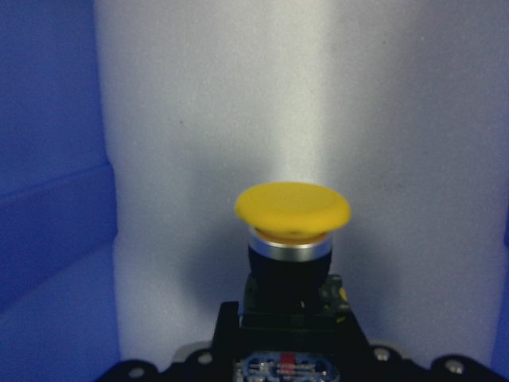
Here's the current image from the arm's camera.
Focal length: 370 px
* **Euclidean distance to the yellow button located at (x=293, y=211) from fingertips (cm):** 6.0
